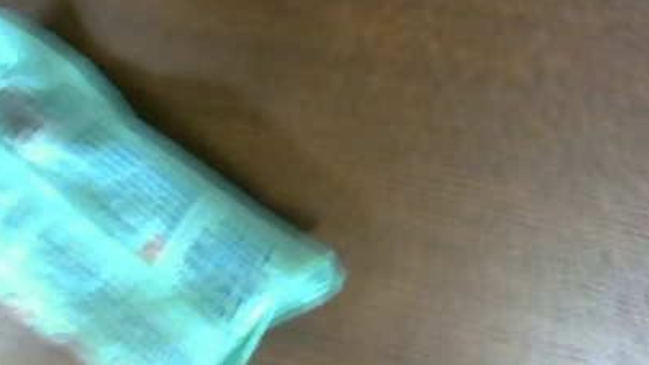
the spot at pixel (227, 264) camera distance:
14 cm
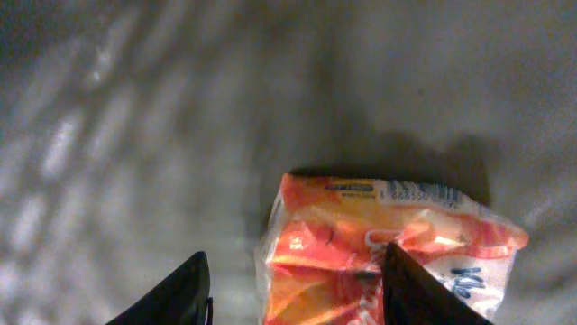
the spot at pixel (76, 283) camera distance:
12 cm
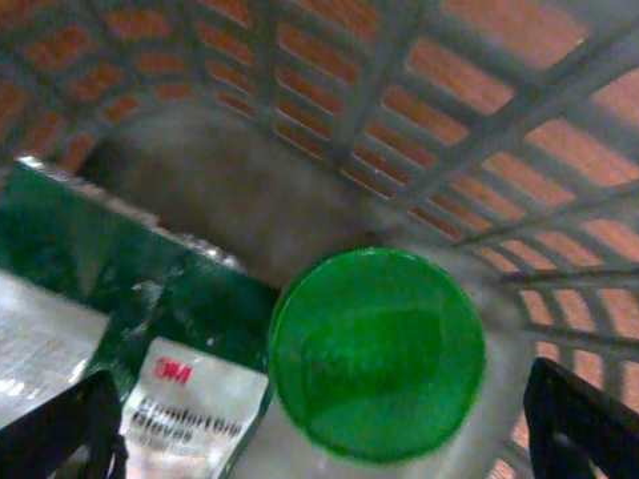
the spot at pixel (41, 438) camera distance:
6 cm
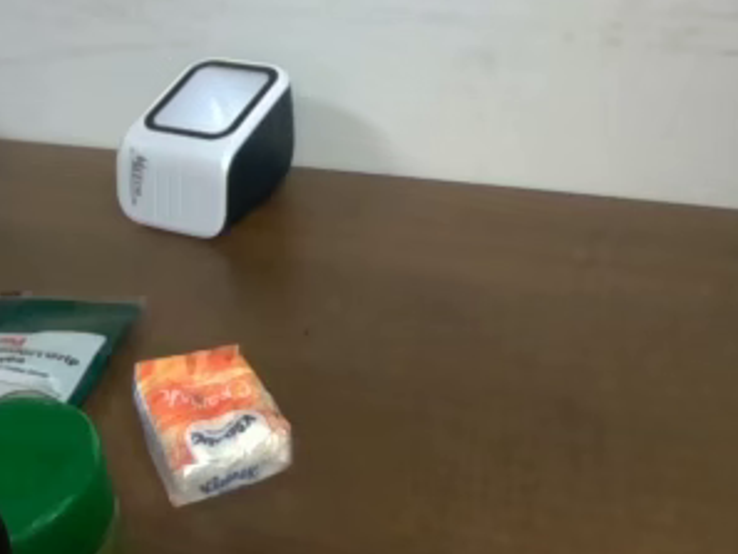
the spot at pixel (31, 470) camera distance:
24 cm
